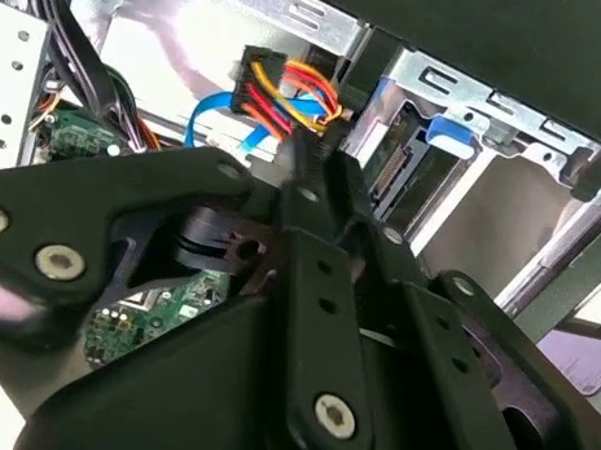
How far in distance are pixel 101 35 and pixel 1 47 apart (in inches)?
4.18

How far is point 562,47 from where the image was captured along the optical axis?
149mm

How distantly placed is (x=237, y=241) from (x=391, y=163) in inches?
3.91

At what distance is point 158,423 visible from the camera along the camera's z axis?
0.207 ft

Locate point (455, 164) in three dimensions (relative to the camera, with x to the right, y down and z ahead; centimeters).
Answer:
(5.8, -2.3, 19.4)

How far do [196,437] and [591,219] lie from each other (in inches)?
7.01

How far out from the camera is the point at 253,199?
11.6 cm

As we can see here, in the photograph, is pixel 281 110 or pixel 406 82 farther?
pixel 281 110

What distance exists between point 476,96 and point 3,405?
5.83 inches

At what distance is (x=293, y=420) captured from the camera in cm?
6.4

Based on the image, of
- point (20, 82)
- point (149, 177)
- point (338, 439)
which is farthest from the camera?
point (20, 82)

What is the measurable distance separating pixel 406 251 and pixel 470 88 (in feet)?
0.208

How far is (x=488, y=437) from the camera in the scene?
0.253ft

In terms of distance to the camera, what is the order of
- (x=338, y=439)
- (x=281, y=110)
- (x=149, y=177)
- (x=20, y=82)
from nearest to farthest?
(x=338, y=439), (x=149, y=177), (x=20, y=82), (x=281, y=110)

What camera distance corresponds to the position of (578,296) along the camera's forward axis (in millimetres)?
207

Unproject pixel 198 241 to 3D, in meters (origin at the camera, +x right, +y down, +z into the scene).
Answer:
(-0.022, 0.003, 0.110)

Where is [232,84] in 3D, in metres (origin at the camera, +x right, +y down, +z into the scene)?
(-0.044, -0.091, 0.328)

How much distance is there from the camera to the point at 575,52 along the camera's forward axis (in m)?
0.150

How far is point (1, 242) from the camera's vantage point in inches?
2.69

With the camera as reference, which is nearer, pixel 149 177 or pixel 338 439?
pixel 338 439

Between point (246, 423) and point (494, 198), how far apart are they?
23.5 cm

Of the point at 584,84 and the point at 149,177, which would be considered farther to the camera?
the point at 584,84

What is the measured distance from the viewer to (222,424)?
67 mm
